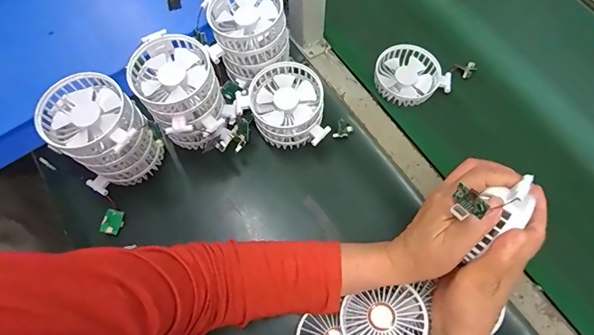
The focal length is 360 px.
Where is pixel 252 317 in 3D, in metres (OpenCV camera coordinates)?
(-0.048, 0.161, 0.392)

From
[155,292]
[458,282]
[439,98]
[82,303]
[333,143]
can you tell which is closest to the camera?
[82,303]

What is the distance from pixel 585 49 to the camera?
0.621 m

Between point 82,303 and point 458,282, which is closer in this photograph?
point 82,303

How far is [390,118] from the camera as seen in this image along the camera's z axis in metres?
0.514

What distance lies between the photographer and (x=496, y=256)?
0.990 ft

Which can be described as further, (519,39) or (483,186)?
(519,39)

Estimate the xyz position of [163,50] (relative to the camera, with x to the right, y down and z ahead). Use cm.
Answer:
(-15.7, -13.7, 42.9)

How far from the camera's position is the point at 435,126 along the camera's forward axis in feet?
1.816

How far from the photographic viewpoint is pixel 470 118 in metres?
0.534

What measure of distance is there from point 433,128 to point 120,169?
1.446 ft

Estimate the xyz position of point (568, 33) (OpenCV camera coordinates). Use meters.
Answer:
(0.470, -0.231, 0.630)

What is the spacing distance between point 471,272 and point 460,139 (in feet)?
0.910

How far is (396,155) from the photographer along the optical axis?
1.611 ft

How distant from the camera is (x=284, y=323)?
44.2 cm

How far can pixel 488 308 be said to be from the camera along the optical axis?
308mm

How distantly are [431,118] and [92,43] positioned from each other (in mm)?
665

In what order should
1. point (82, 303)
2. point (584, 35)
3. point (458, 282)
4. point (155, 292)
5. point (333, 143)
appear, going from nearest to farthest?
point (82, 303), point (155, 292), point (458, 282), point (333, 143), point (584, 35)

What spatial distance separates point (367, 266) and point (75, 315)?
252 mm

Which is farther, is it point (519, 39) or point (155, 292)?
point (519, 39)

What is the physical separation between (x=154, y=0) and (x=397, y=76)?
546mm

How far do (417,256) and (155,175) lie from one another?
343mm

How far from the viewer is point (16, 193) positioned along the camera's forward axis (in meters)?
0.952
